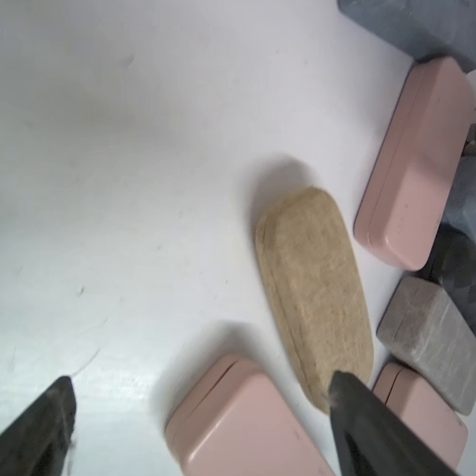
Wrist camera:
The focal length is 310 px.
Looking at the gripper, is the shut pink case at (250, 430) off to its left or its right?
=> right
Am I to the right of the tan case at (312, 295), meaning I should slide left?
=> no
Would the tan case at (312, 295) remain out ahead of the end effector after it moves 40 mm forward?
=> yes
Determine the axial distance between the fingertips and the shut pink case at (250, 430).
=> approx. 4.9 cm
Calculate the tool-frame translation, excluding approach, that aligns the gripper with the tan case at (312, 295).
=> 6.6 cm to the right; 4.7 cm down
